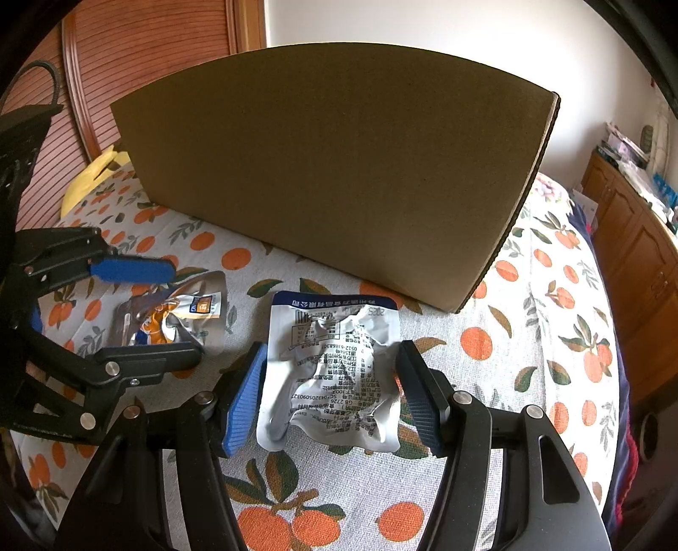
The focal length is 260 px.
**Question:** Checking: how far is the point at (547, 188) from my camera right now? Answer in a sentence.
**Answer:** The distance between the lens and the point at (547, 188) is 24.4 cm.

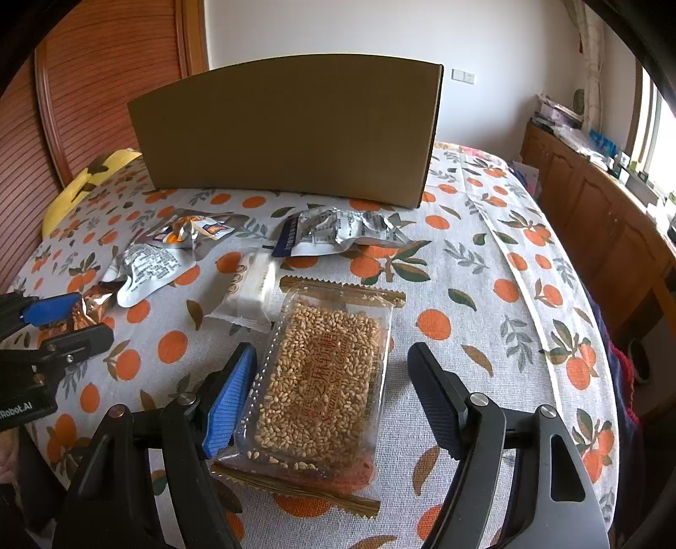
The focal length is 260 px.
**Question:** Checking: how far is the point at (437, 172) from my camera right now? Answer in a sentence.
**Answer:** The distance between the lens and the point at (437, 172) is 26.2 cm.

